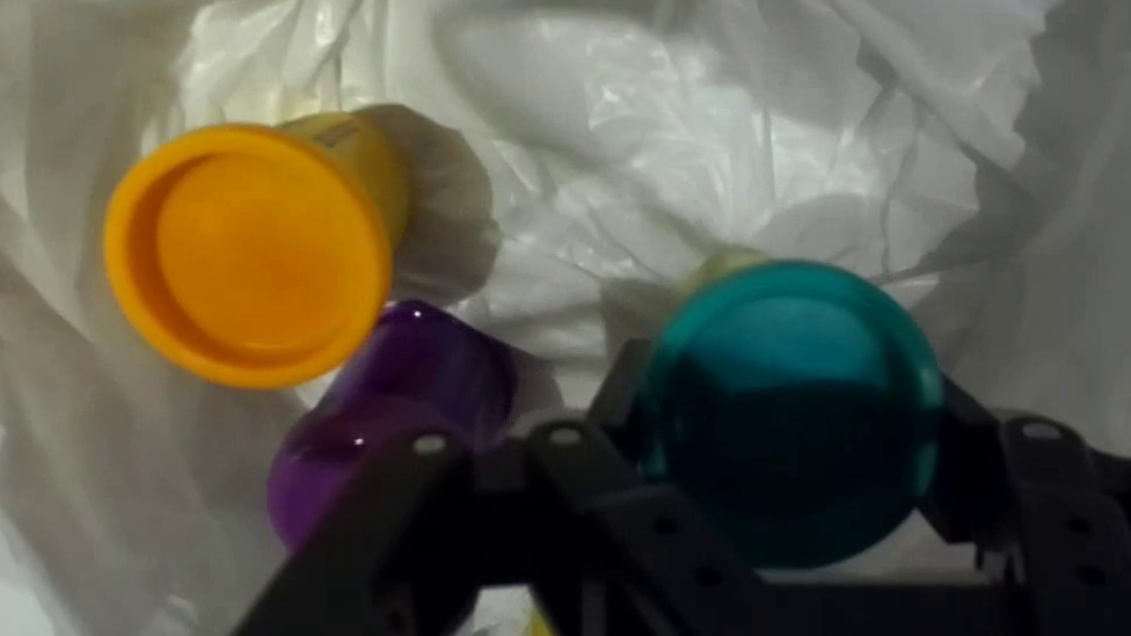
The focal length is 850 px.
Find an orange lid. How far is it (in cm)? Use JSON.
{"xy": [249, 247], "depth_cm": 16.0}
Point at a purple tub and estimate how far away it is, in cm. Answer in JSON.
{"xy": [431, 363], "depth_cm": 19.6}
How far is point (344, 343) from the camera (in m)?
0.161
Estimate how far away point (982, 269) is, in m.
0.203
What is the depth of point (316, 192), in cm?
15.3
